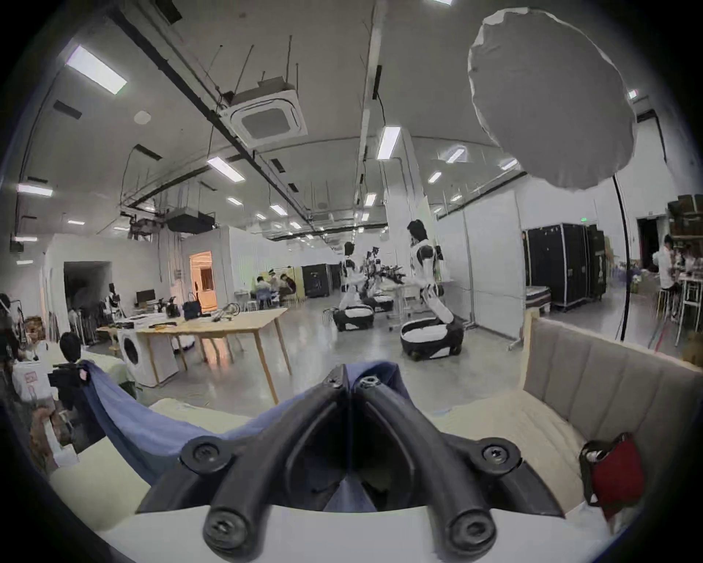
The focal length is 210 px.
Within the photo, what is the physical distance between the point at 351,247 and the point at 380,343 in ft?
5.75

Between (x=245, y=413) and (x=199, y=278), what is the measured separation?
6817mm

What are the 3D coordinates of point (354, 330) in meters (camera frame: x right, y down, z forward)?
(0.061, 0.867, 3.605)

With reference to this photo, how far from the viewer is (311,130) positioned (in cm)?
479.0

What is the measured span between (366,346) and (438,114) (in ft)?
19.93

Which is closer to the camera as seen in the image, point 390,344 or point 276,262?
point 390,344

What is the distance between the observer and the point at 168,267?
17.706 ft

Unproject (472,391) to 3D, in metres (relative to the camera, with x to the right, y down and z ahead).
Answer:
(0.994, 0.897, 1.361)

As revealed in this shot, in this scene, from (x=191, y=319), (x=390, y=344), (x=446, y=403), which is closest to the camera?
(x=446, y=403)

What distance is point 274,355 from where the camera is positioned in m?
2.80

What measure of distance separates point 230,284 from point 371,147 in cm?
652.3

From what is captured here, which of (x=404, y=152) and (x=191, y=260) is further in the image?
(x=191, y=260)

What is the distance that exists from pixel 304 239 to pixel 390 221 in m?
3.83

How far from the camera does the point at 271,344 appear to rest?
326.2 centimetres

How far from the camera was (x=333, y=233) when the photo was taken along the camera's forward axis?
8086 millimetres

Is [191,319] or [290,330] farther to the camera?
[290,330]

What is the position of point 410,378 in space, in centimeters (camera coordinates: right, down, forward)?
(56.3, 91.8, 177.8)

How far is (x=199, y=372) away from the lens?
83.67 inches

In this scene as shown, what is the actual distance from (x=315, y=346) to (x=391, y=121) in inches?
235.66

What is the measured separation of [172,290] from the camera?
18.169 feet

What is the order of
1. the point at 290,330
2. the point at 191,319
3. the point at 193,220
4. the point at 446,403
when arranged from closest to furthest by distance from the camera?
the point at 446,403
the point at 191,319
the point at 290,330
the point at 193,220

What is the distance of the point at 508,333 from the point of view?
203.3 centimetres

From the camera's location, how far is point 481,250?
243.0 cm
